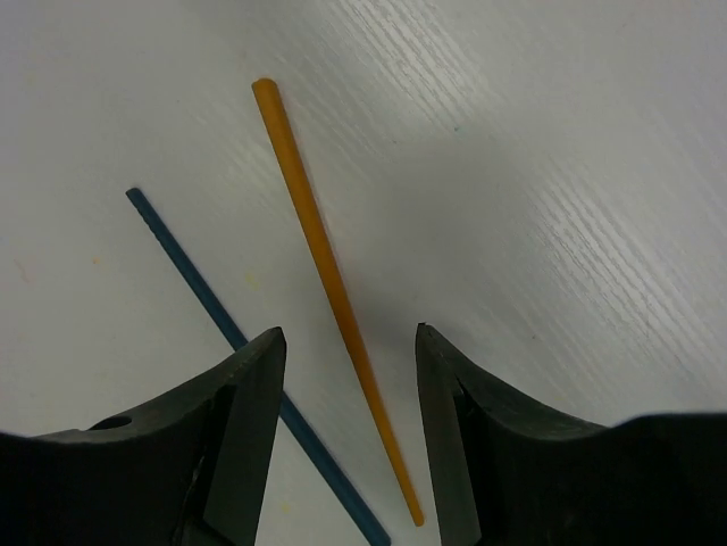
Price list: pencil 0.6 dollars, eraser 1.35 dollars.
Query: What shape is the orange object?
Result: Long, thin and tapered
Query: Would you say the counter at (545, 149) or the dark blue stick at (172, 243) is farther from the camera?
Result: the dark blue stick
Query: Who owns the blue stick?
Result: Can't tell from the photo
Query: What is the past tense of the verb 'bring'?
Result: The past tense of 'bring' is 'brought'.
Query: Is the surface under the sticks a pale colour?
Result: Yes, the surface is a pale whitish grey.
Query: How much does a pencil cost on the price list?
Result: A pencil costs 0.6 dollars.
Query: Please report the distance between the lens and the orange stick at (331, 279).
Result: 0.166 m
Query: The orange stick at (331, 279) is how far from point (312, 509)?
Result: 0.111 m
